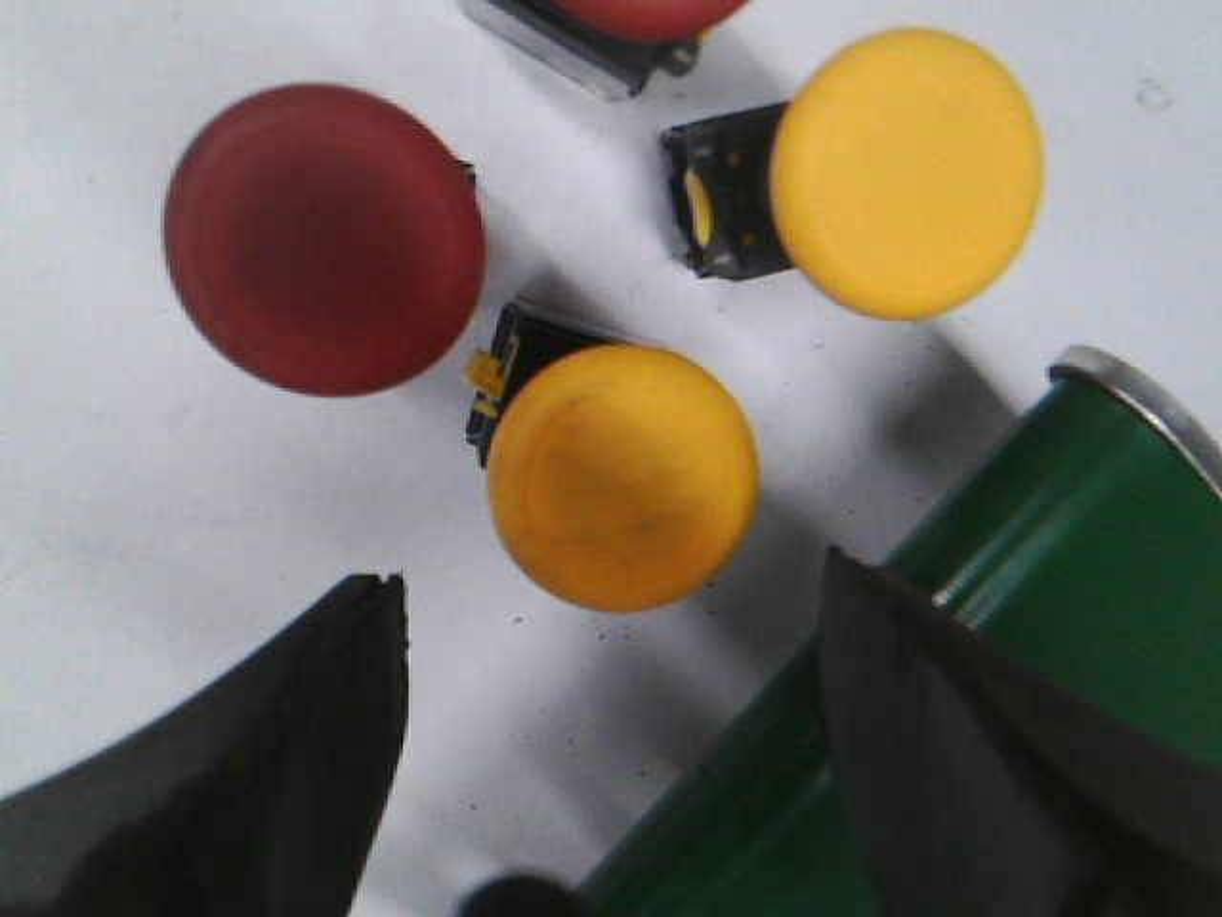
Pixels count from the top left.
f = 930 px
In the real world, how wide is the red button at [325, 230]? In centimeters, please. Format: JSON Answer: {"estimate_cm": 3.8}
In the real world, how wide is the yellow button at [905, 153]? In centimeters, please. Format: JSON Answer: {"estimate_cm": 3.7}
